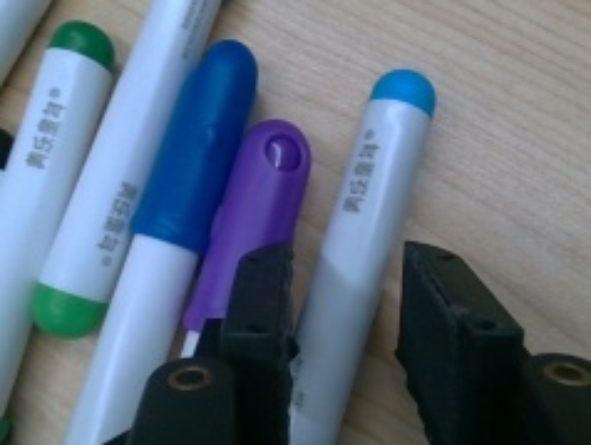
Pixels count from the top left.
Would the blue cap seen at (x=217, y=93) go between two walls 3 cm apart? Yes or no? Yes
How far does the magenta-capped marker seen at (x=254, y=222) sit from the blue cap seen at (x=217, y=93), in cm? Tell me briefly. 3.0 cm or so.
